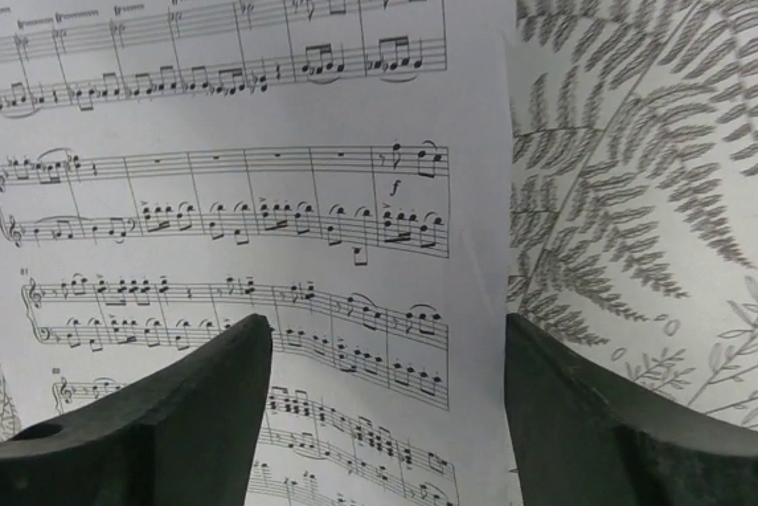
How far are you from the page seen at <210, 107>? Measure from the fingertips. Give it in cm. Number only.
8.7

